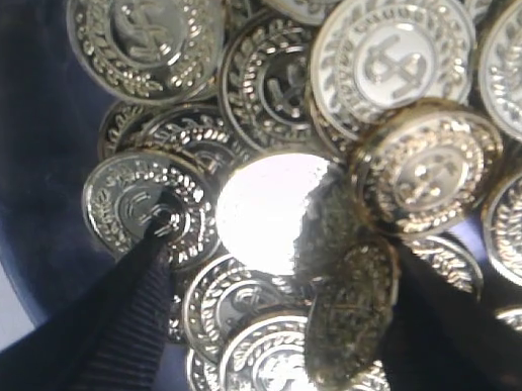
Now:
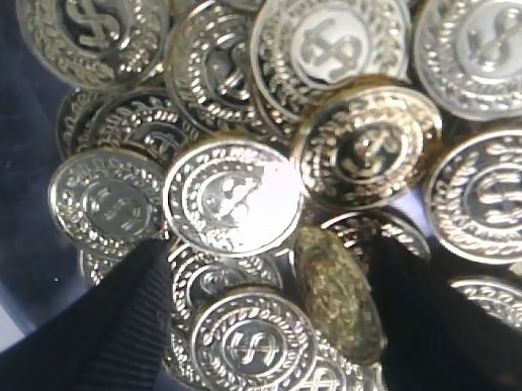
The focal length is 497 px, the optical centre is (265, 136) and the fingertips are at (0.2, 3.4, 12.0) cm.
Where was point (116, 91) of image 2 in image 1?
[165, 105]
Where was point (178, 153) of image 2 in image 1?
[227, 169]
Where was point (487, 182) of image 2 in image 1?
out of view
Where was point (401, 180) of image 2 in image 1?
[457, 207]
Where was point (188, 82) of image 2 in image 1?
[242, 98]
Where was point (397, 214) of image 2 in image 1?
[450, 239]
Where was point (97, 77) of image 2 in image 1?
[146, 89]
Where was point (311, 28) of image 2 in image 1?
[375, 45]
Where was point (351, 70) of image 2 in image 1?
[414, 89]
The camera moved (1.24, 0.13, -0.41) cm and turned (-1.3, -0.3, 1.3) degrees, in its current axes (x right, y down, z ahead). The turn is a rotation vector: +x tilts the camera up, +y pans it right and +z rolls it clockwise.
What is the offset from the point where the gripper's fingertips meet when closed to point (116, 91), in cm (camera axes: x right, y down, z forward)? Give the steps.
Match in image 1: (165, 105)
Lens distortion: small
Without the rotation = (165, 105) rotated by (1.3, 0.3, -1.3) degrees = (167, 96)
Shift in x = 167 - 116 = 51 px
Pixels from centre = 167 - 265 = -98 px
Depth = (focal length × move right - pixels from centre × move ahead) / shift = (497 × 1.24 - (-98) × (-0.41)) / 51 = (616.28 - 40.18) / 51 = 576.1 / 51 = 11.3 cm
Right of the camera = (x - centre x) × depth / focal length = (116 - 265) × 11.3 / 497 = -3.4 cm
Down from the camera = (y - centre y) × depth / focal length = (91 - 136) × 11.3 / 497 = -1.0 cm
Offset = (right, down, depth) - fingertips = (-3.4, -1.0, 11.3) - (0.2, 3.4, 12.0) = (-3.6, -4.4, -0.7) cm
Between the fingers? no
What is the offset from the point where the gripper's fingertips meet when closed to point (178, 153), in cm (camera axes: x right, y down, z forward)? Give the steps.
Match in image 1: (227, 169)
Lens distortion: small
Without the rotation = (227, 169) rotated by (1.3, 0.3, -1.3) degrees = (230, 159)
Shift in x = 230 - 178 = 52 px
Pixels from centre = 230 - 265 = -35 px
Depth = (focal length × move right - pixels from centre × move ahead) / shift = (497 × 1.24 - (-35) × (-0.41)) / 52 = (616.28 - 14.35) / 52 = 601.93 / 52 = 11.6 cm
Right of the camera = (x - centre x) × depth / focal length = (178 - 265) × 11.6 / 497 = -2.0 cm
Down from the camera = (y - centre y) × depth / focal length = (153 - 136) × 11.6 / 497 = 0.4 cm
Offset = (right, down, depth) - fingertips = (-2.0, 0.4, 11.6) - (0.2, 3.4, 12.0) = (-2.2, -3.0, -0.4) cm
Between the fingers? no
